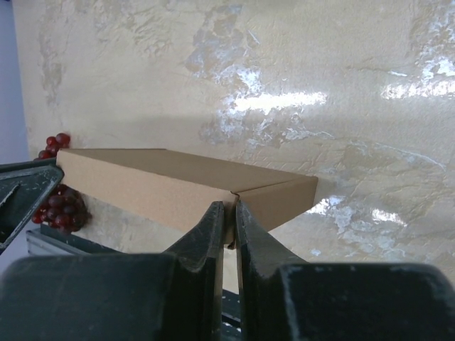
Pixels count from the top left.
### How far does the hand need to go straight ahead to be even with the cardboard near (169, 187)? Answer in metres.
0.021

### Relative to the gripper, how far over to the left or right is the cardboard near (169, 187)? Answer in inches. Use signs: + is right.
-1.5

